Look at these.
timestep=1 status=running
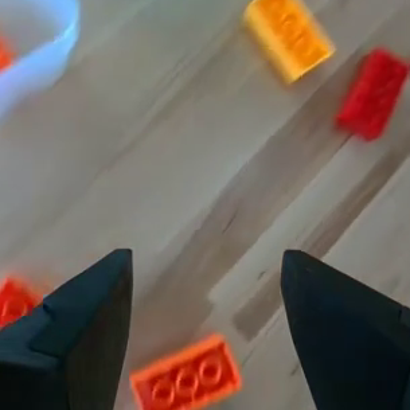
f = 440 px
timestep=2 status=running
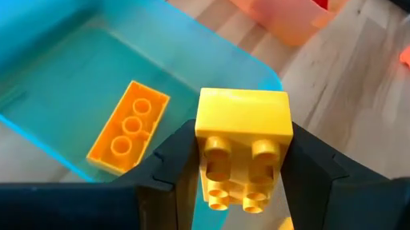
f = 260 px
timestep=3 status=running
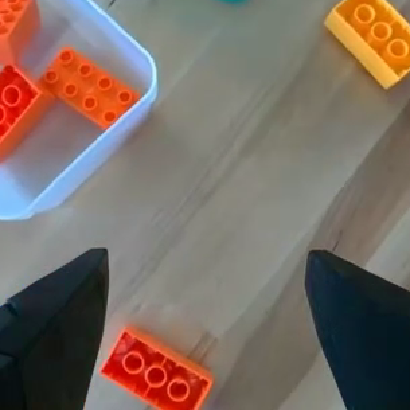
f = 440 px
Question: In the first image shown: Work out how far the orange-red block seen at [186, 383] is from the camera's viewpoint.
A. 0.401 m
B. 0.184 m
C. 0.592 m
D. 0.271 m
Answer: D

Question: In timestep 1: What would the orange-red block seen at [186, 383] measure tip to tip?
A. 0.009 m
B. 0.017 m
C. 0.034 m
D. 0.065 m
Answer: D

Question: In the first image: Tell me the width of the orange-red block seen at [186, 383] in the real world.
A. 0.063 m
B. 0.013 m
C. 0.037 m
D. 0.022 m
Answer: C

